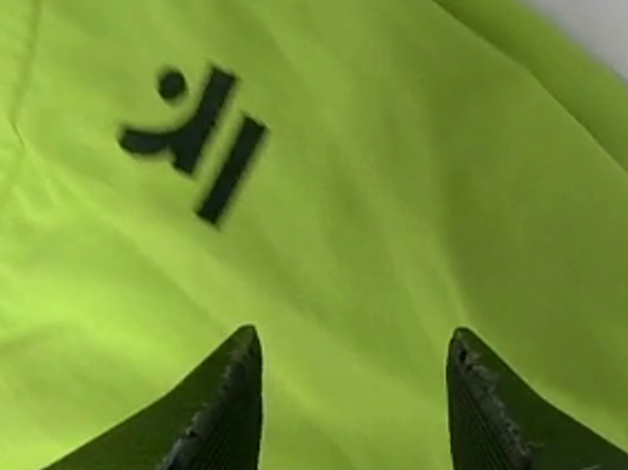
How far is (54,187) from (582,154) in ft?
0.373

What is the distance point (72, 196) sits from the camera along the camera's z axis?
0.195 meters

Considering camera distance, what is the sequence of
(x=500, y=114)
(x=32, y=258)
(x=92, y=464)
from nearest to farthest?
(x=92, y=464)
(x=500, y=114)
(x=32, y=258)

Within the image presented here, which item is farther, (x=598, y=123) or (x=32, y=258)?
(x=32, y=258)

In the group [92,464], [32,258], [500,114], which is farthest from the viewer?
[32,258]

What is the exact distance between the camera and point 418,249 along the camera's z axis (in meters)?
0.167

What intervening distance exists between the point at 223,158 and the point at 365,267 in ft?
0.120

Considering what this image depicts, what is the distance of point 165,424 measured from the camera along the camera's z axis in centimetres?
10.9

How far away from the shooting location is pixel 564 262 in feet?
0.527

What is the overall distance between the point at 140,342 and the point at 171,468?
11.2cm

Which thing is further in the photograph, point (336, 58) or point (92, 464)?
point (336, 58)

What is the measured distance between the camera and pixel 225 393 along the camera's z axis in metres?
0.123

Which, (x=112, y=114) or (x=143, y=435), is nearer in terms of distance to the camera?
(x=143, y=435)

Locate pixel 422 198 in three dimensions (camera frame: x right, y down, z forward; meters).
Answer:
(0.021, -0.007, 0.166)

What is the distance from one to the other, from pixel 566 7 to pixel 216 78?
0.227ft

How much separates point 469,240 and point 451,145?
0.060ft

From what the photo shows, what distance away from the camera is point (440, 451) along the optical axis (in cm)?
17.6

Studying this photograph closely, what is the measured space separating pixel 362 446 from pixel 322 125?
6.8 cm

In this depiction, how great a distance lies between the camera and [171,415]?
112mm

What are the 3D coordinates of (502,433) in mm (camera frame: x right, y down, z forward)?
(24, 25, 106)

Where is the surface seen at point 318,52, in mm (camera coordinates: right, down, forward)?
(1, -35, 168)

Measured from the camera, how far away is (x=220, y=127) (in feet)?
0.580

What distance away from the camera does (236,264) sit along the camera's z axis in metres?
0.181
